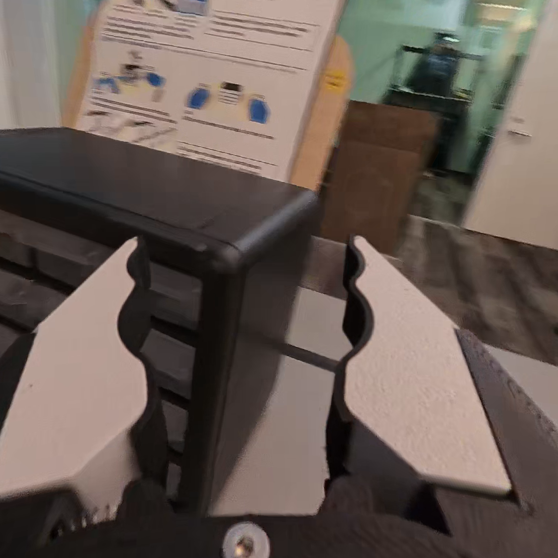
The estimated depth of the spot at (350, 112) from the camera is 258.5 centimetres.
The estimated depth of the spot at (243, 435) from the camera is 30.3 centimetres.
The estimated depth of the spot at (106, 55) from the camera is 46.9 centimetres.
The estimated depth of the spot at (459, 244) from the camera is 343.9 centimetres.
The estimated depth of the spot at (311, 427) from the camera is 38.4 centimetres.
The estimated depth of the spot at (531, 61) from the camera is 325.0 centimetres.
